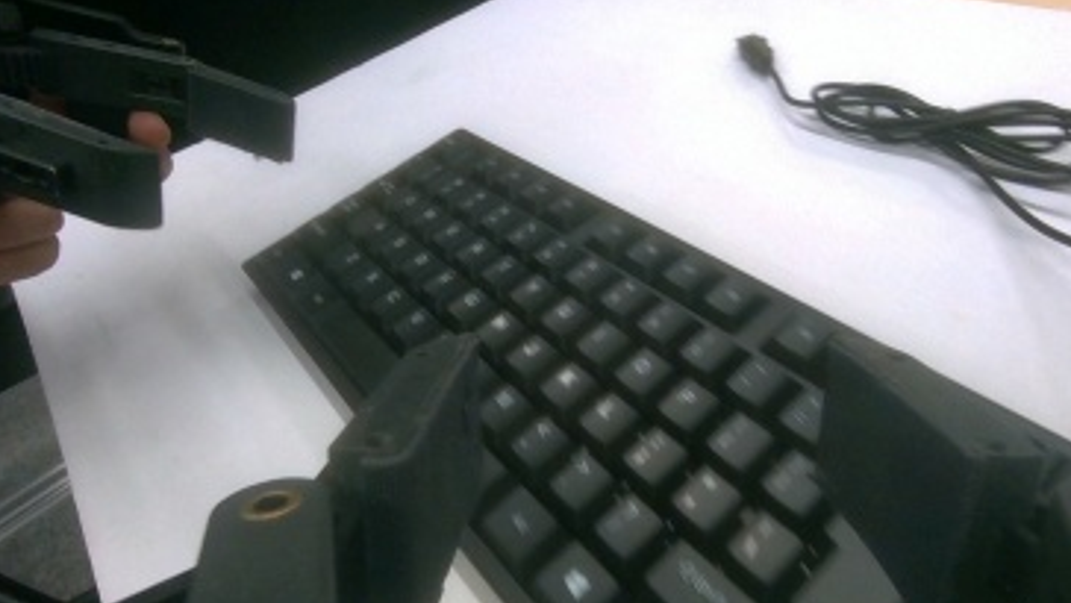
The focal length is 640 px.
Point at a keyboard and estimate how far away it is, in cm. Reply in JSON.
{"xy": [666, 551], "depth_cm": 15.9}
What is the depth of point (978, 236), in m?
0.240
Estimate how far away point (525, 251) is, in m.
0.249
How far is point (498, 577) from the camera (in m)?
0.168
